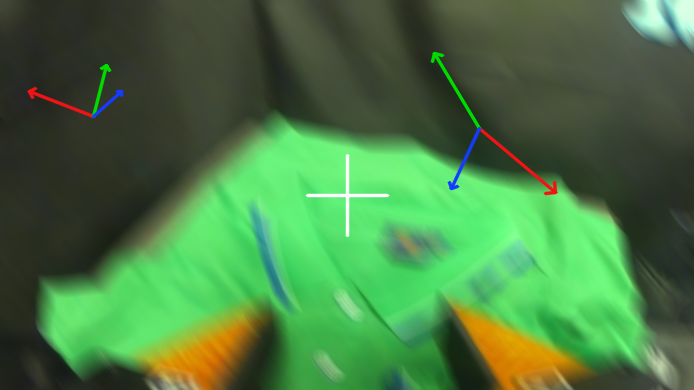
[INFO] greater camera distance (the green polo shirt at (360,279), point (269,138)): Point (269,138).
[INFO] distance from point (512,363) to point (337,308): 11.6 centimetres.
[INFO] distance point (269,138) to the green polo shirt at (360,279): 20.7 centimetres.
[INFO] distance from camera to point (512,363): 8.7 centimetres.
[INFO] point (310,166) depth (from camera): 30.7 centimetres.
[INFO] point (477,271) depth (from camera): 18.8 centimetres.
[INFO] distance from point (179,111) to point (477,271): 71.1 centimetres.
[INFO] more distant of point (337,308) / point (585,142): Point (585,142).
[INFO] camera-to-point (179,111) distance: 65.7 centimetres.
